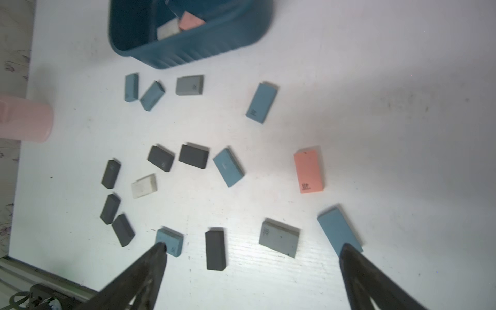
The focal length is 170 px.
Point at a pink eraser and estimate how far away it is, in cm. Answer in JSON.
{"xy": [305, 158], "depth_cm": 19.9}
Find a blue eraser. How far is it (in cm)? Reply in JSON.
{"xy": [333, 223], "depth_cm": 18.5}
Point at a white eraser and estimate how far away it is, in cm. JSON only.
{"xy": [143, 186], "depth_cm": 28.4}
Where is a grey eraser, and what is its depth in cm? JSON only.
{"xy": [190, 84], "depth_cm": 26.6}
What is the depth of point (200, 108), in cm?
26.7
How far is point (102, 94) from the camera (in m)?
0.356
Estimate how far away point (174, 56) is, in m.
0.247
